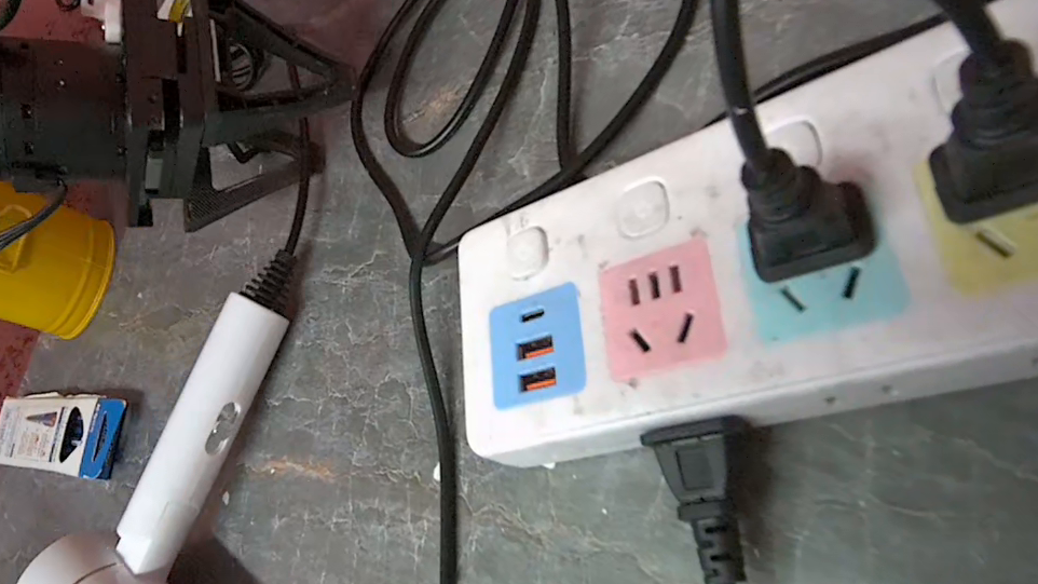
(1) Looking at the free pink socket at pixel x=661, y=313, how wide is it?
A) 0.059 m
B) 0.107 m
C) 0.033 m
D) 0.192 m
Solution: C
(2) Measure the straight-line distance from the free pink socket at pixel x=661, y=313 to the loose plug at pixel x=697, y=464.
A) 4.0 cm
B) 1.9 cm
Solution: A
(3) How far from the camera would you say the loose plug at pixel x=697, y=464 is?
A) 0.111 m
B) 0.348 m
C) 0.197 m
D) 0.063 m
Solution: C
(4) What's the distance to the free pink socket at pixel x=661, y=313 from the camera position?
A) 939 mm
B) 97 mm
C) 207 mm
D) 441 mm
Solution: C
